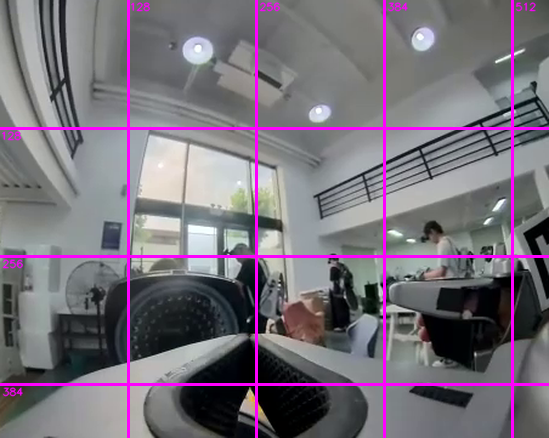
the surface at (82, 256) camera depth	1.81 m
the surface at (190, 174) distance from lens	3.75 m
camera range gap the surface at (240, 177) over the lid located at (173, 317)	4.43 m
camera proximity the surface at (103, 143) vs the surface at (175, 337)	the surface at (175, 337)
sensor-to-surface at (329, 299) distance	3.74 m
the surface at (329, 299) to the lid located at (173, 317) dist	4.05 m
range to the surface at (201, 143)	4.18 m
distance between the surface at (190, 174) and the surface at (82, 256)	2.64 m
